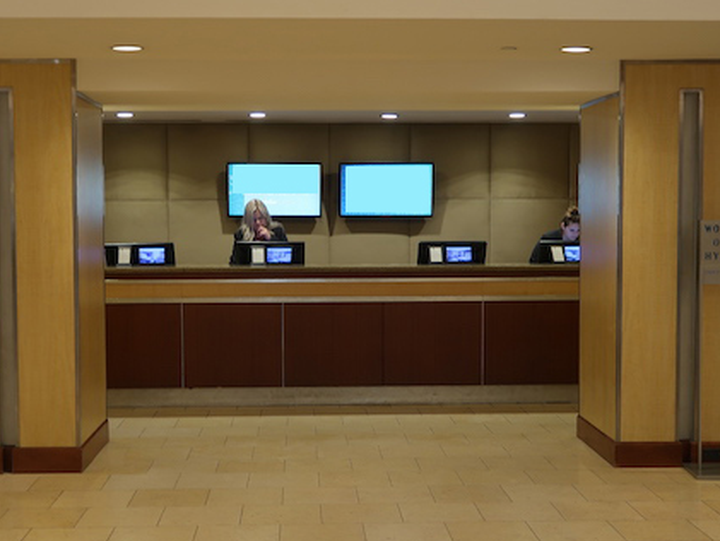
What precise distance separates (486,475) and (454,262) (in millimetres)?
3334

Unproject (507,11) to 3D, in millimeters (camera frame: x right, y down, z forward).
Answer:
(734, -1293, 5387)

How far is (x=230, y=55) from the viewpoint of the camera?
21.8 feet

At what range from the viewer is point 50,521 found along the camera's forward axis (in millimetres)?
5932

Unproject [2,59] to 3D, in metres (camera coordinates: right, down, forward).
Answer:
(-2.25, -1.33, 6.74)

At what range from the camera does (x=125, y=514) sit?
606 cm

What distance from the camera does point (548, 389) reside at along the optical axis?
379 inches

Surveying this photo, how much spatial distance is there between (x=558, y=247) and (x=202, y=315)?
134 inches

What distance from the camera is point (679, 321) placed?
23.3ft

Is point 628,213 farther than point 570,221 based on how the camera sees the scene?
No

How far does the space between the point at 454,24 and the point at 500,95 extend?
2.81 metres

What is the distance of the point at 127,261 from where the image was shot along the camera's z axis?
10790 millimetres

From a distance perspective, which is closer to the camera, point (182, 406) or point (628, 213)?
point (628, 213)

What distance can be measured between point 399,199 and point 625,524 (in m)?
8.32

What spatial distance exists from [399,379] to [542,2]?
4.80 metres

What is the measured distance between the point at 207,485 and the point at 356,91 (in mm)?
3357

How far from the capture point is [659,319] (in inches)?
279

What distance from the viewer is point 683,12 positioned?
549 cm

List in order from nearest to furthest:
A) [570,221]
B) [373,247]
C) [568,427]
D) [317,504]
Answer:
[317,504] < [568,427] < [570,221] < [373,247]

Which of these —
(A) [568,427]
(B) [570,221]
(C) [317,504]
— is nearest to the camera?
(C) [317,504]

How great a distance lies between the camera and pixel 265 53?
6.56 metres

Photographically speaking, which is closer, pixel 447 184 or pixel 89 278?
pixel 89 278

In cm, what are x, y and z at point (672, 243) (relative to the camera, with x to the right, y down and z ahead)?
(204, -17, 704)
